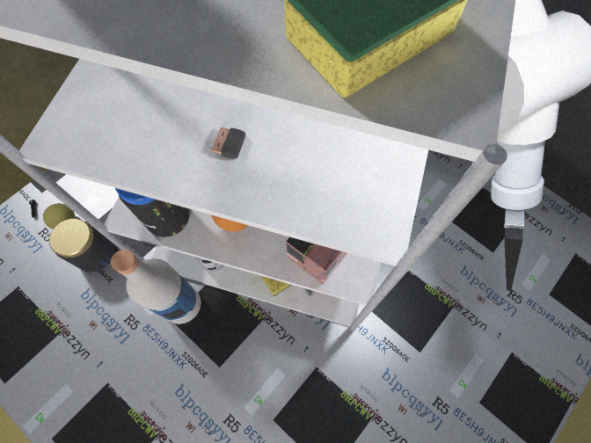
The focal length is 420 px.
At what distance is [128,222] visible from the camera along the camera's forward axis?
0.673 metres

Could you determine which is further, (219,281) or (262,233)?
(219,281)

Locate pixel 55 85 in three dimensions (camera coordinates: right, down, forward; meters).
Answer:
(-0.653, -0.371, 1.186)

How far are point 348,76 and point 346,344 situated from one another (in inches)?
26.77

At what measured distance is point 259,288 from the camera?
0.848 m

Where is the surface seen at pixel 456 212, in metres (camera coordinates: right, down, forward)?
(0.110, -0.006, 0.279)

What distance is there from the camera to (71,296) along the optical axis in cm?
85.9

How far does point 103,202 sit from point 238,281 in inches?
13.91

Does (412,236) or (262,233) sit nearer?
(262,233)

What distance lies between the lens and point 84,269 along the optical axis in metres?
0.852

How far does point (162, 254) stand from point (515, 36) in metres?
0.728

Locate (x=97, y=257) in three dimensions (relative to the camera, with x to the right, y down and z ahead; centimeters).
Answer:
(-38.0, 6.9, 83.0)

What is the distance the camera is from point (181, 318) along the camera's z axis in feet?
2.615

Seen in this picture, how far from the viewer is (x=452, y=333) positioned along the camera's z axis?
820 mm

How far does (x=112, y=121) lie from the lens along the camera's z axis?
0.488 m

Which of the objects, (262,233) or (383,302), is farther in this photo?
(383,302)

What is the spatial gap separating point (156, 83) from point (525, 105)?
1.341ft

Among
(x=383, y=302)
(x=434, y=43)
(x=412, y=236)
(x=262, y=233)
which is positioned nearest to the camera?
(x=434, y=43)

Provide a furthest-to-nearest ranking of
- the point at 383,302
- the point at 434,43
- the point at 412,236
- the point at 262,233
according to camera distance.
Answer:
the point at 412,236 > the point at 383,302 > the point at 262,233 > the point at 434,43

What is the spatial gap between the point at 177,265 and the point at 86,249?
0.166 metres

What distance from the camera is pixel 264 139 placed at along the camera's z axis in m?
0.478

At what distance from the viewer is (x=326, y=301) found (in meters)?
0.836

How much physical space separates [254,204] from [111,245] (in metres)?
0.545
